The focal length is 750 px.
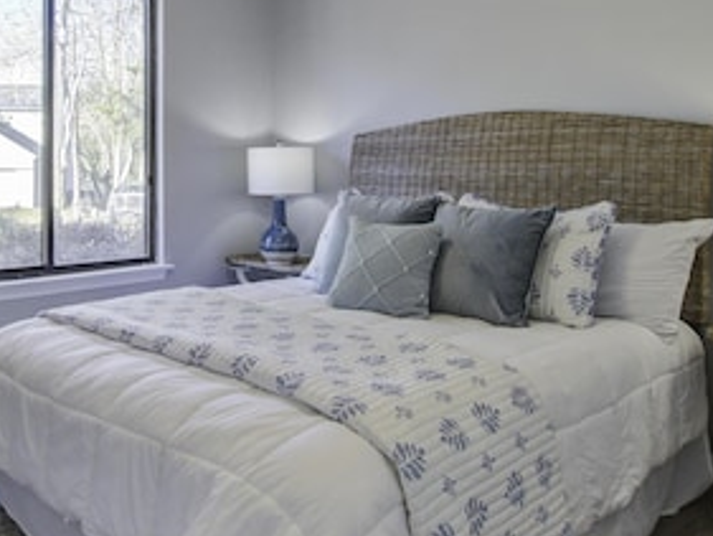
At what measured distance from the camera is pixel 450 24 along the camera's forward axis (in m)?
3.80

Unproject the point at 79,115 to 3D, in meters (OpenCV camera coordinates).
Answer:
(-1.46, -0.80, 3.69)

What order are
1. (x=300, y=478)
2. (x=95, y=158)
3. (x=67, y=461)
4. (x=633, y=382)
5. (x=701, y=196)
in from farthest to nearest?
(x=95, y=158)
(x=701, y=196)
(x=633, y=382)
(x=67, y=461)
(x=300, y=478)

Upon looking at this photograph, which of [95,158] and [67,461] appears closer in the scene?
[67,461]

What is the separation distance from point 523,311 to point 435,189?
1.18 meters

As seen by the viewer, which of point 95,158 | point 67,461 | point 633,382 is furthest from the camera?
point 95,158

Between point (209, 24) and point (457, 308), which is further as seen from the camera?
point (209, 24)

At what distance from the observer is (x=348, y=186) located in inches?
165

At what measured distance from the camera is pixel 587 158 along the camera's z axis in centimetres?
336

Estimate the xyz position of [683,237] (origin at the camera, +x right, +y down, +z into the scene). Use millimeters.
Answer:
(1178, -135, 2993)

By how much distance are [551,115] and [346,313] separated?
1452mm

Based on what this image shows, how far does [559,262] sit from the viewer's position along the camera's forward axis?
113 inches

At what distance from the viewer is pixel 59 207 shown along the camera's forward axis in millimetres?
3655

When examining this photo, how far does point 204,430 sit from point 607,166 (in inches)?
89.9

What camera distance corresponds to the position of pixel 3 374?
225cm

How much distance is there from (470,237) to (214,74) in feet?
7.05

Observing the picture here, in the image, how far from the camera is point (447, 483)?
171cm

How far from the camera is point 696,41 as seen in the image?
3.15 meters

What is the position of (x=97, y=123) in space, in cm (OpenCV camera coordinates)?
(-139, -77, 378)

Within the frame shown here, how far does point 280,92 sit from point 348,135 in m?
0.62

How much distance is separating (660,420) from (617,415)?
1.00ft

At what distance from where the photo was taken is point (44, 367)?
213 cm

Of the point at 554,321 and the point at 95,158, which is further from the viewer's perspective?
the point at 95,158
